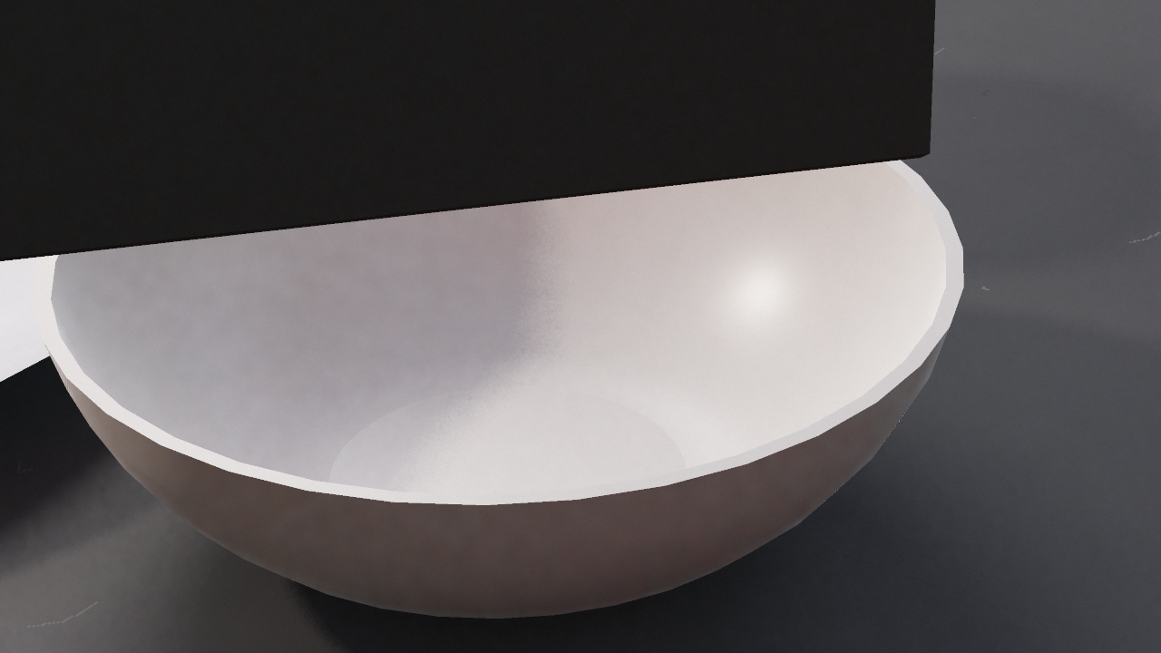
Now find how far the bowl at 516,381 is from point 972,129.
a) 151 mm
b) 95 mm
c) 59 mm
a) 151 mm
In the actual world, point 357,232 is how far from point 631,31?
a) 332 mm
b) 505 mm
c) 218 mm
c) 218 mm
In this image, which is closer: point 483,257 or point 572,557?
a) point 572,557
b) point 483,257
a) point 572,557
